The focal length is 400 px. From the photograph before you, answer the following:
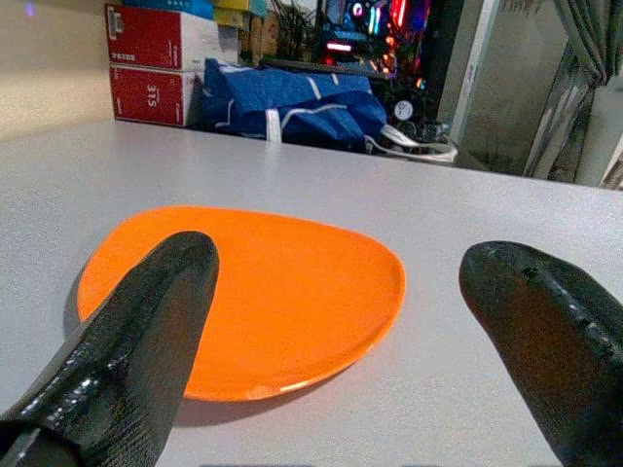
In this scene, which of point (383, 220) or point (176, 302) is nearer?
point (176, 302)

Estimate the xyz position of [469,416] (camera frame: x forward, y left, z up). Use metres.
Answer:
(0.201, -0.081, -0.096)

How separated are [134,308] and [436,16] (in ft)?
4.123

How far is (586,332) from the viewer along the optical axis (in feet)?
0.209

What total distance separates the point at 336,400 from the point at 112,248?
7.89 inches

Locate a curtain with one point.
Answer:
(584,88)

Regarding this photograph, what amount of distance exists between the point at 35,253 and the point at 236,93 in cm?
50.7

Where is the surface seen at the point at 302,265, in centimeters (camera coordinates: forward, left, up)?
(31.7, 0.7, -2.8)

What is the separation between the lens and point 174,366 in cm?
7.5

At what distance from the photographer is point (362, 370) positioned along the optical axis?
22.1cm

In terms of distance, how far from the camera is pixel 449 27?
1086mm

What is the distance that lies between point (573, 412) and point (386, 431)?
0.452 ft

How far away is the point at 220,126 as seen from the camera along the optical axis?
31.25 inches

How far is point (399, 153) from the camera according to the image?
0.769 m

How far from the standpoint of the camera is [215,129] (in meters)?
0.807

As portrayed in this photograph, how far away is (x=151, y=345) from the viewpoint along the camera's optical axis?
65mm

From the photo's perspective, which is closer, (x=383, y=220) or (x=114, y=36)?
(x=383, y=220)

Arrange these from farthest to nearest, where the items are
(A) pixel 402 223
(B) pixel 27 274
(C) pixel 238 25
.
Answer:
1. (C) pixel 238 25
2. (A) pixel 402 223
3. (B) pixel 27 274
